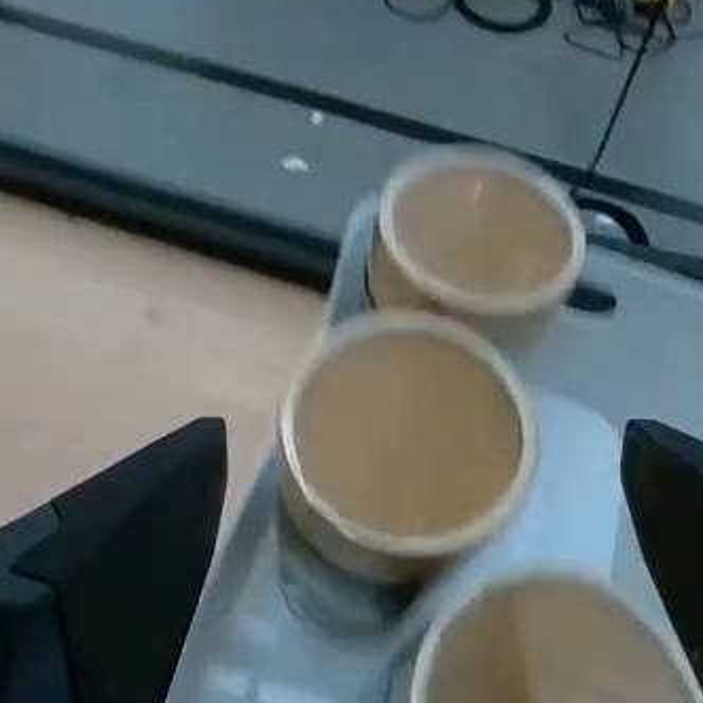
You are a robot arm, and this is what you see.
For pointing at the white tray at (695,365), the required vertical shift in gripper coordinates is down.
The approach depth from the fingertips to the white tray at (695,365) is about 0.120 metres.
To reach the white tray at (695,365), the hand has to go right.
